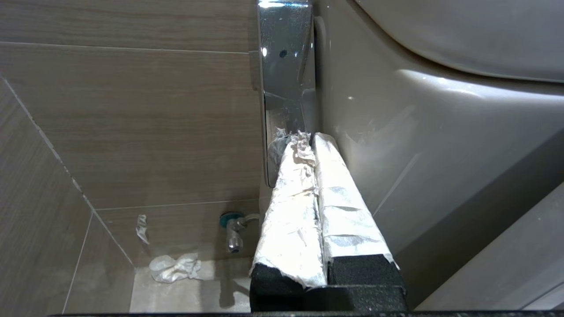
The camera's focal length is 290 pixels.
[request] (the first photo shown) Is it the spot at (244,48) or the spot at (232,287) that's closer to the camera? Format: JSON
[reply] {"estimate": "spot at (244,48)"}
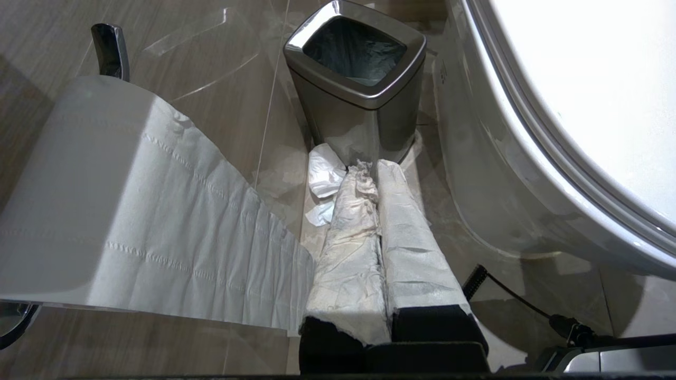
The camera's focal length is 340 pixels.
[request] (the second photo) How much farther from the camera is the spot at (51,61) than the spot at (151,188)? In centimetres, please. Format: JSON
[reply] {"estimate_cm": 4.2}
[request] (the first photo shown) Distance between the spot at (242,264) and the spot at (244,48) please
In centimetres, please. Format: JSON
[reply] {"estimate_cm": 58.6}
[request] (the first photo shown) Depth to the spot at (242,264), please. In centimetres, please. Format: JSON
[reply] {"estimate_cm": 76.2}
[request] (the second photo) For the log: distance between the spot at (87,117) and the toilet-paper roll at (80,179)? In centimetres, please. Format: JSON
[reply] {"estimate_cm": 2.9}
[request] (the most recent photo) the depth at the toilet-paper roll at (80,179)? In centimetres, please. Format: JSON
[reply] {"estimate_cm": 14.2}
